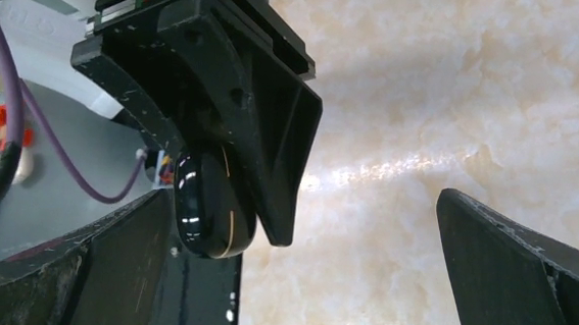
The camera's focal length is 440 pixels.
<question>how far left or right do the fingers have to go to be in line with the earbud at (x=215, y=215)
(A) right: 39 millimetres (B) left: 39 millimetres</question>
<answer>B</answer>
